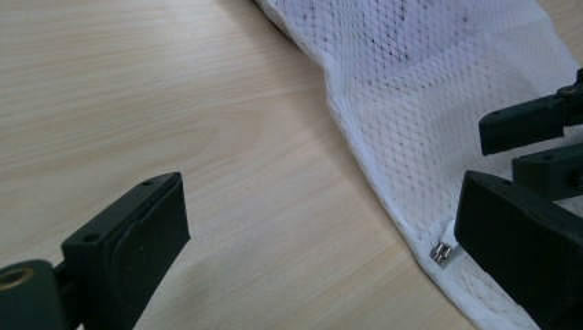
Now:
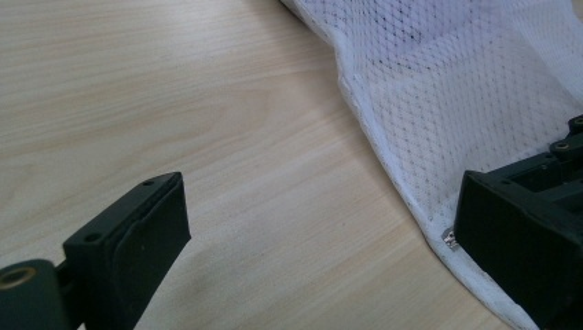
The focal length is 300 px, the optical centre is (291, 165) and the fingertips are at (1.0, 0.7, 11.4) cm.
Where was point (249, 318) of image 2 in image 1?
out of view
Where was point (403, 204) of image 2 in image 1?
[393, 224]
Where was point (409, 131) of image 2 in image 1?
[397, 151]
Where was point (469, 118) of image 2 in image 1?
[457, 139]
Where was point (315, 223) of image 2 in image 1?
[306, 246]
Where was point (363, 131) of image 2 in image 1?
[352, 152]
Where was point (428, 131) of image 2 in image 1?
[416, 152]
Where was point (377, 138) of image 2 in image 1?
[365, 158]
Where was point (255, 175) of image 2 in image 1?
[246, 198]
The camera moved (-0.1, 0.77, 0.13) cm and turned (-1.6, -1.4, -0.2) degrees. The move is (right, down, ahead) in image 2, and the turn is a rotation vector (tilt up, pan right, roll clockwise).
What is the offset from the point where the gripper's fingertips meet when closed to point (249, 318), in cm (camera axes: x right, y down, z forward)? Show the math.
In image 1: out of view, so can't triangulate
Depth ~ 13.0 cm
Right of the camera = (x - centre x) * depth / focal length = (249 - 291) * 13.0 / 300 = -1.8 cm
Down from the camera = (y - centre y) * depth / focal length = (318 - 165) * 13.0 / 300 = 6.6 cm
From the fingertips = (right, down, depth) - fingertips = (-1.8, 6.6, 13.0) - (1.0, 0.7, 11.4) = (-2.8, 5.9, 1.6) cm
Between the fingers? no
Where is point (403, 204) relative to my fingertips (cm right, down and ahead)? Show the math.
In image 1: (393, 224)
Lens distortion: small, but the point shifts too little to triangulate reliably
Depth ~ 17.2 cm
Right of the camera = (x - centre x) * depth / focal length = (403 - 291) * 17.2 / 300 = 6.4 cm
Down from the camera = (y - centre y) * depth / focal length = (204 - 165) * 17.2 / 300 = 2.2 cm
From the fingertips = (right, down, depth) - fingertips = (6.4, 2.2, 17.2) - (1.0, 0.7, 11.4) = (5.4, 1.5, 5.8) cm
Between the fingers? no
